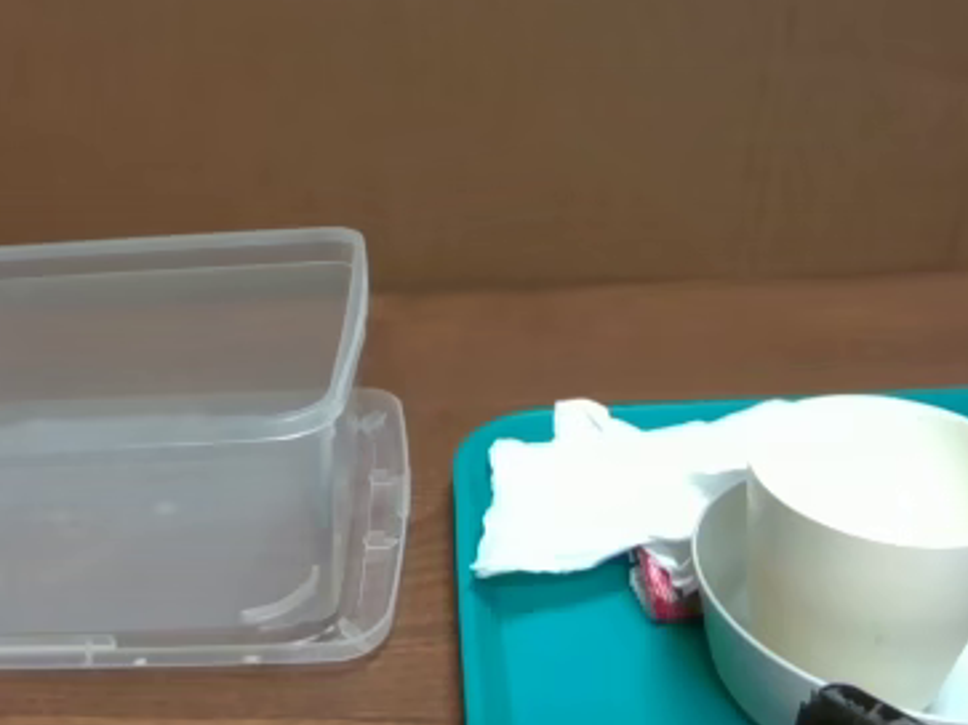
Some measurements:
The vertical direction in the picture that takes the tray @ <606, 721> to the cup is up.
The sideways direction that takes the gripper away from the cup is left.
In the photo, the cup appears, relative to the tray @ <606, 721>, more to the right.
